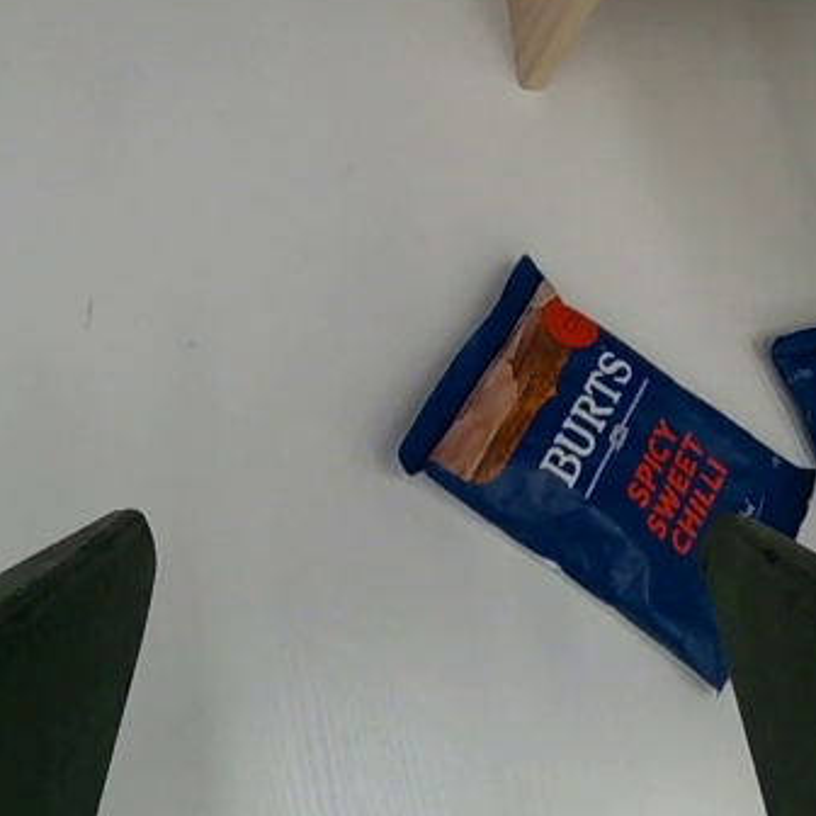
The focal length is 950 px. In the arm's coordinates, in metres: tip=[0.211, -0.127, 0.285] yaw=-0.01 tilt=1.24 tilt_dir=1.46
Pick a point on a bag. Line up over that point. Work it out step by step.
Bag: pixel (550, 428)
Spot straight below the gripper: (251, 687)
Gap right in the picture: about 0.126 m
Gap up in the picture: about 0.120 m
Picture right, in the arm's axes = (cos(yaw), sin(yaw)) = (cos(-0.01), sin(-0.01)) = (1.000, -0.010)
Picture up, in the arm's axes = (-sin(yaw), cos(yaw)) = (0.010, 1.000)
Move = gap right * picture right + gap up * picture up = 0.126 * (1.000, -0.010) + 0.120 * (0.010, 1.000) = (0.127, 0.119) m
New position = tip + move = (0.211, -0.127) + (0.127, 0.119) = (0.338, -0.008) m
Distance to move = sqrt(0.127^2 + 0.119^2) = 0.174 m
Lined up before the move (within 0.02 m)? 0.174 >= 0.02, so no
